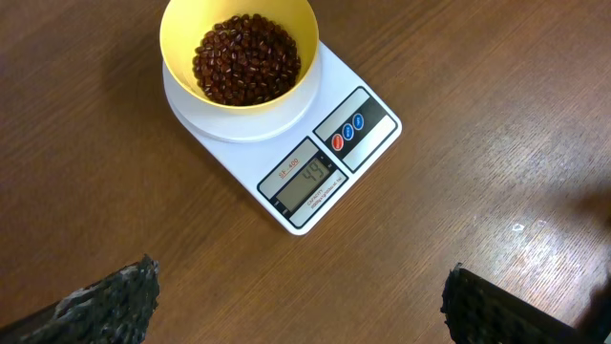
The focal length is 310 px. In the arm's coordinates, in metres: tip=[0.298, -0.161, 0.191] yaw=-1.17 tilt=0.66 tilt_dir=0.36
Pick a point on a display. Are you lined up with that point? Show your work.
Display: pixel (312, 175)
Going straight down, the gripper lands at: (296, 250)
Error right in the picture ≈ 0.014 m
Error up in the picture ≈ 0.068 m
Picture right, in the arm's axes = (cos(yaw), sin(yaw)) = (cos(-1.17), sin(-1.17)) = (0.390, -0.921)
Picture up, in the arm's axes = (-sin(yaw), cos(yaw)) = (0.921, 0.390)
Move = error right × picture right + error up × picture up = 0.014 × (0.390, -0.921) + 0.068 × (0.921, 0.390) = (0.068, 0.014) m
New position = tip + move = (0.298, -0.161) + (0.068, 0.014) = (0.366, -0.147) m
Distance to move = √(0.068² + 0.014²) = 0.069 m
Lined up (within 0.02 m)? 0.069 ≥ 0.02, so no
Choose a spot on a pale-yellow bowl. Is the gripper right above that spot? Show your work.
Pale-yellow bowl: pixel (192, 15)
Going straight down, the gripper lands at: (296, 250)
Error right in the picture ≈ -0.090 m
Error up in the picture ≈ 0.189 m
Picture right, in the arm's axes = (cos(yaw), sin(yaw)) = (cos(-1.17), sin(-1.17)) = (0.390, -0.921)
Picture up, in the arm's axes = (-sin(yaw), cos(yaw)) = (0.921, 0.390)
Move = error right × picture right + error up × picture up = -0.090 × (0.390, -0.921) + 0.189 × (0.921, 0.390) = (0.139, 0.157) m
New position = tip + move = (0.298, -0.161) + (0.139, 0.157) = (0.437, -0.004) m
Distance to move = √(0.139² + 0.157²) = 0.210 m
Lined up (within 0.02 m)? 0.210 ≥ 0.02, so no
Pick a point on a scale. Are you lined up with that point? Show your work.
Scale: pixel (298, 151)
Going straight down, the gripper lands at: (296, 250)
Error right in the picture ≈ 0.000 m
Error up in the picture ≈ 0.089 m
Picture right, in the arm's axes = (cos(yaw), sin(yaw)) = (cos(-1.17), sin(-1.17)) = (0.390, -0.921)
Picture up, in the arm's axes = (-sin(yaw), cos(yaw)) = (0.921, 0.390)
Move = error right × picture right + error up × picture up = 0.000 × (0.390, -0.921) + 0.089 × (0.921, 0.390) = (0.082, 0.035) m
New position = tip + move = (0.298, -0.161) + (0.082, 0.035) = (0.380, -0.126) m
Distance to move = √(0.082² + 0.035²) = 0.089 m
Lined up (within 0.02 m)? 0.089 ≥ 0.02, so no
